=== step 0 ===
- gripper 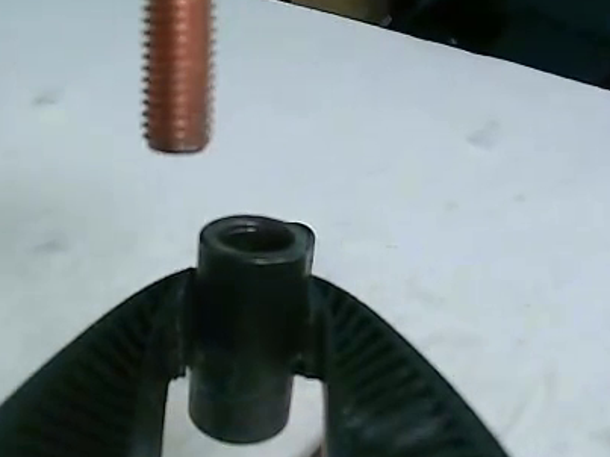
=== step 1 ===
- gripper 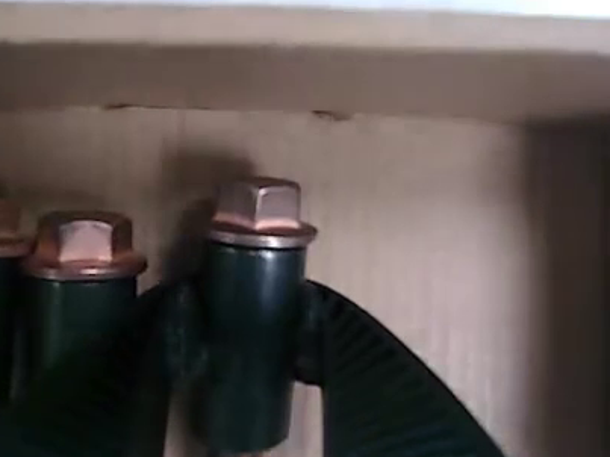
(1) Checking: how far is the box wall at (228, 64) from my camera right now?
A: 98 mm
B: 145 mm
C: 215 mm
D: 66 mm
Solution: A
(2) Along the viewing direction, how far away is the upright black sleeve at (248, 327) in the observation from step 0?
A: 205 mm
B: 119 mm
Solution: B
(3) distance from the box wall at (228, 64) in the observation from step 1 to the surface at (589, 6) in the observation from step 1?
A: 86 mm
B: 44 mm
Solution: A
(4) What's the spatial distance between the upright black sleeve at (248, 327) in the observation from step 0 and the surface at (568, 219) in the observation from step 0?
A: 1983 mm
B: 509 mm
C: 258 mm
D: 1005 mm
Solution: C
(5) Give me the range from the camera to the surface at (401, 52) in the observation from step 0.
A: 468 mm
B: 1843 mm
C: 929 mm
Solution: A
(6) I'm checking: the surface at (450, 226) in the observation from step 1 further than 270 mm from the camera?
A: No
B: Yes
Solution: A
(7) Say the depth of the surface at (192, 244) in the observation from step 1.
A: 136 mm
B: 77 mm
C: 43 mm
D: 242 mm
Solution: A
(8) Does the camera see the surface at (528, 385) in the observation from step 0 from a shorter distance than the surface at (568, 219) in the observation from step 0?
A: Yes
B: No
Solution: A
